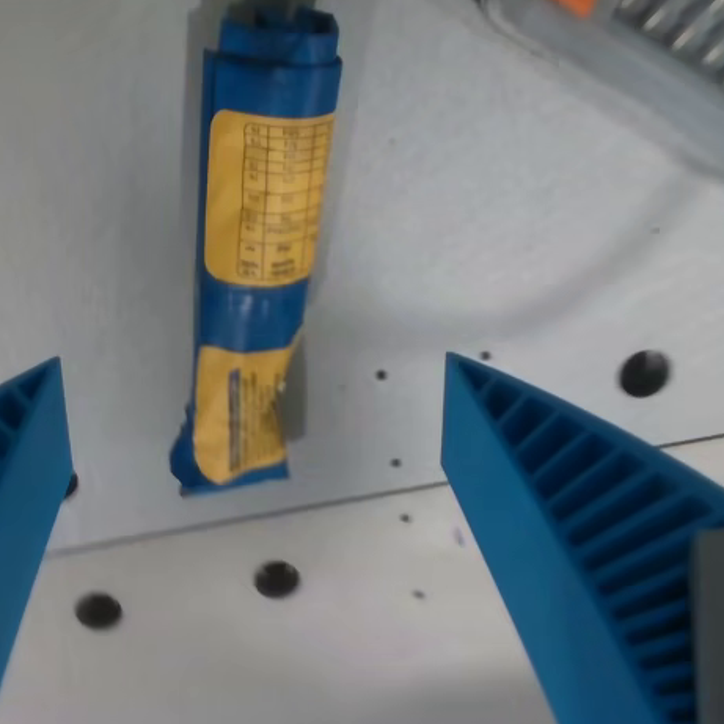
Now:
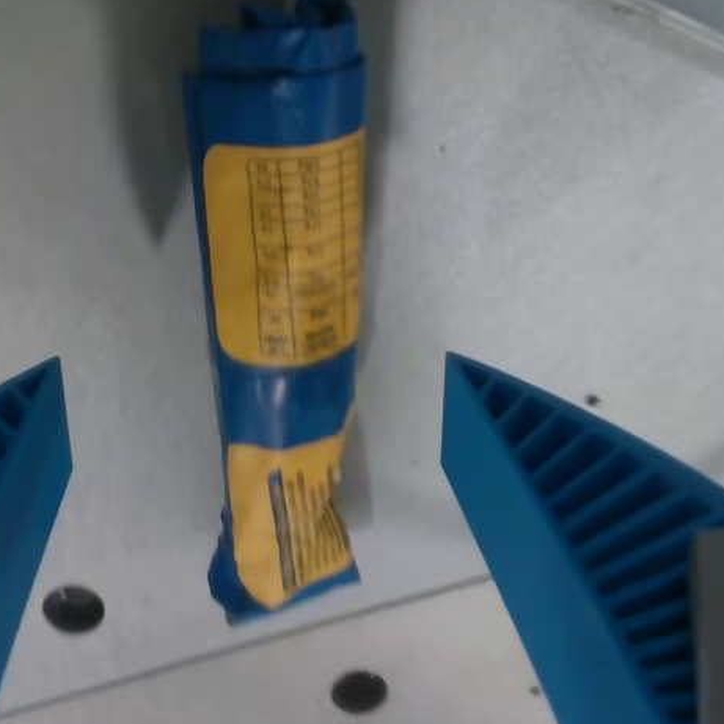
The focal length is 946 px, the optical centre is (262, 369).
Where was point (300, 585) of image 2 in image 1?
[243, 468]
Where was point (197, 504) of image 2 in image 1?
[166, 403]
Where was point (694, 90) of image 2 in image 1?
[585, 122]
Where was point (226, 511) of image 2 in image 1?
[191, 404]
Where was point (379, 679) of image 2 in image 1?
[294, 570]
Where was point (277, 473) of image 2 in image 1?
[236, 372]
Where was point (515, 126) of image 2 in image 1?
[449, 131]
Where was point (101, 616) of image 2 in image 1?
[75, 488]
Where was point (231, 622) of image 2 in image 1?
[183, 494]
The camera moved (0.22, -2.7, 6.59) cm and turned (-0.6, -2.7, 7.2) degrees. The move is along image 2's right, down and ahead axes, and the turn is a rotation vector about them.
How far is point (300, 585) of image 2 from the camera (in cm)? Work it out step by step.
In image 1: (243, 468)
Lens distortion: small
Without the rotation = (243, 468) rotated by (0.6, 2.7, -7.2) degrees = (299, 457)
Disparity in y = 457 − 585 = -128 px
Pixels from centre = 457 − 369 = 88 px
Depth = (focal length × move down − pixels from centre × move ahead) / disparity = (946 × (-2.7) − 88 × 6.59) / (-128) = (-2554.2 − 579.92) / (-128) = -3134.12 / (-128) = 24.5 cm
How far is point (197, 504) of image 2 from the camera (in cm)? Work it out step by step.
In image 1: (166, 403)
Lens distortion: small
Without the rotation = (166, 403) rotated by (0.6, 2.7, -7.2) degrees = (215, 402)
Disparity in y = 402 − 504 = -102 px
Pixels from centre = 402 − 369 = 33 px
Depth = (focal length × move down − pixels from centre × move ahead) / disparity = (946 × (-2.7) − 33 × 6.59) / (-102) = (-2554.2 − 217.47) / (-102) = -2771.67 / (-102) = 27.2 cm
